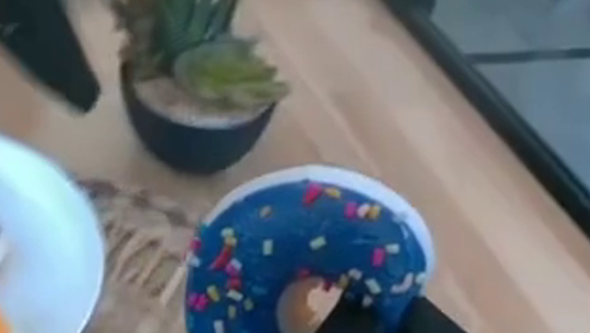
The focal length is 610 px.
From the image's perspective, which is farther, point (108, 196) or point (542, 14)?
point (542, 14)

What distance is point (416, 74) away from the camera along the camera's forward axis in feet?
1.992

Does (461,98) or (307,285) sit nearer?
(307,285)

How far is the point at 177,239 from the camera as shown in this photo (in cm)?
37.6

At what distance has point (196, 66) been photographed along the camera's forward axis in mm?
392

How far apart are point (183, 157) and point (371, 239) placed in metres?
0.318

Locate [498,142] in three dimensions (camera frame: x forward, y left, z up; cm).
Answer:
(55.7, -18.7, 2.2)

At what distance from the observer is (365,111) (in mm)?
536

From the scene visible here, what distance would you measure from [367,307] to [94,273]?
0.815 ft

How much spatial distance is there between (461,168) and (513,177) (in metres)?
0.051

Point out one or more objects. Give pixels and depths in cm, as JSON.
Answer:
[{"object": "blue donut", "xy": [307, 298], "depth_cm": 10.2}]

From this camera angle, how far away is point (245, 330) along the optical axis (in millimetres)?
105

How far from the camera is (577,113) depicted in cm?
253.4

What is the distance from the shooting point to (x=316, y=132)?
498mm

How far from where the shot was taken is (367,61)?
601 mm

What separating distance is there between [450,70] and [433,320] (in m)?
0.555

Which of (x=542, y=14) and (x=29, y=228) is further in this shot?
(x=542, y=14)

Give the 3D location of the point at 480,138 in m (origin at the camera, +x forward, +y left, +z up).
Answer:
(0.551, -0.168, 0.025)
